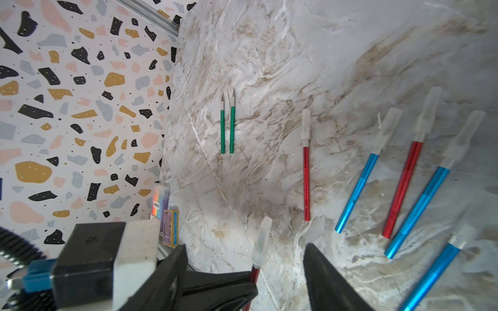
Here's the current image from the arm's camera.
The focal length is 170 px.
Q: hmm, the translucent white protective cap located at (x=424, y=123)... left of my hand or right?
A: right
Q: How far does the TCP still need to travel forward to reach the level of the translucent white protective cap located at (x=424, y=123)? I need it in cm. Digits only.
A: 10
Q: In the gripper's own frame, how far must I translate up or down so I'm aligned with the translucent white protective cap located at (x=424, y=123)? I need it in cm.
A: up: 4
